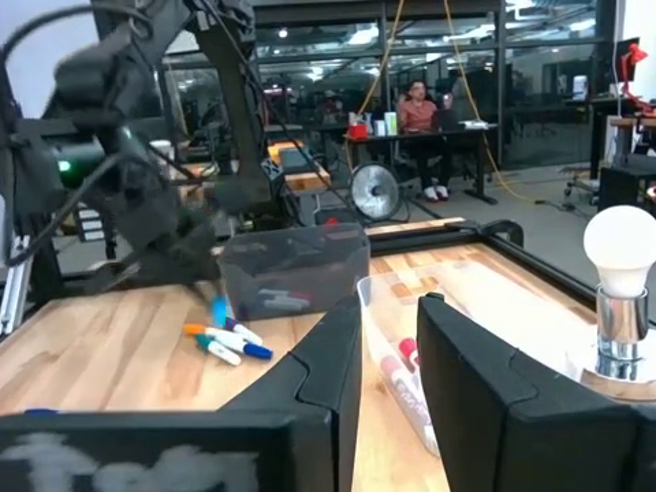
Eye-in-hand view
Tell me the distance from the viewpoint to point (420, 202). [feet] Tell me briefly.
Answer:
Its depth is about 13.0 ft.
Would point (592, 159) be more than 6 ft from the camera in this shot? Return a boolean.
Answer:
True
Next, the distance between point (420, 202) and point (544, 216). [feet] Tell me briefly.
Answer:
My estimate is 3.5 ft.
